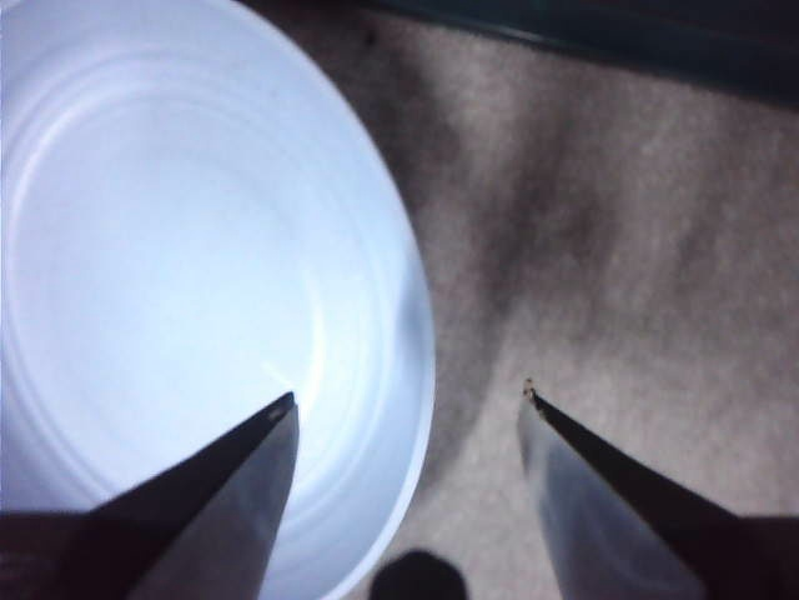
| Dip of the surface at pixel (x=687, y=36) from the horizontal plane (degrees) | 3° |
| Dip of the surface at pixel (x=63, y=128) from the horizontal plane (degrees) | 8° |
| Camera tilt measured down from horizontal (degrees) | 68° |
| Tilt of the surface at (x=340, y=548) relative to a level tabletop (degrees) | 53° |
